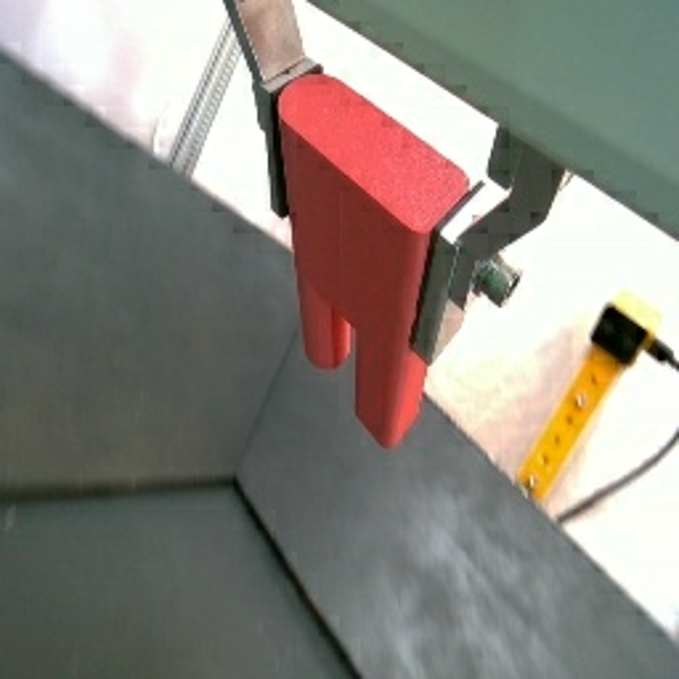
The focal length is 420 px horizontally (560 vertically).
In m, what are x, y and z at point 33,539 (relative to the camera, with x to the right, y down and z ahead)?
(-0.171, 0.085, 0.236)

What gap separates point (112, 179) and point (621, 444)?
1.718 ft

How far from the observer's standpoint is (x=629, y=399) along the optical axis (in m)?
0.439

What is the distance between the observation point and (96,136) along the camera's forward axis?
30.7 centimetres

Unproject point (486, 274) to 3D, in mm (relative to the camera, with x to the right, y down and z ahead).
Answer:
(39, -13, 104)

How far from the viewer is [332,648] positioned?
32.4 centimetres

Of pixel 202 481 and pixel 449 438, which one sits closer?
pixel 202 481

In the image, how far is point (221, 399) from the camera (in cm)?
38.6

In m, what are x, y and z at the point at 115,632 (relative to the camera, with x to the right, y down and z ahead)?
(-0.120, 0.120, 0.227)

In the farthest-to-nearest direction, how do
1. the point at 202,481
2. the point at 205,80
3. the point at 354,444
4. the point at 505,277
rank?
the point at 205,80 → the point at 354,444 → the point at 202,481 → the point at 505,277

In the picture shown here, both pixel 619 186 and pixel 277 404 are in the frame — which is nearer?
pixel 619 186

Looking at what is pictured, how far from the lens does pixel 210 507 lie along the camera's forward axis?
0.355 metres

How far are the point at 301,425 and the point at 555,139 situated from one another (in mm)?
374

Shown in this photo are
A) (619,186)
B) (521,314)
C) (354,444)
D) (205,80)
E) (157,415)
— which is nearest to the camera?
(619,186)

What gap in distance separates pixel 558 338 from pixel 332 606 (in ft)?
1.085

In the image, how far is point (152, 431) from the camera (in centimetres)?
32.2

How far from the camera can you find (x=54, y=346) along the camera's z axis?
10.51 inches

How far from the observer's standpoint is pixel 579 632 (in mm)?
326

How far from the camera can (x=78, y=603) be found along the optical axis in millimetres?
226

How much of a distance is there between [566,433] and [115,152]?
0.465m

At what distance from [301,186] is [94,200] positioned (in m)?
0.237

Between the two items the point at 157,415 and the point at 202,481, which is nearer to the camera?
the point at 157,415

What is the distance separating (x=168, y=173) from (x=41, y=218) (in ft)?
0.380
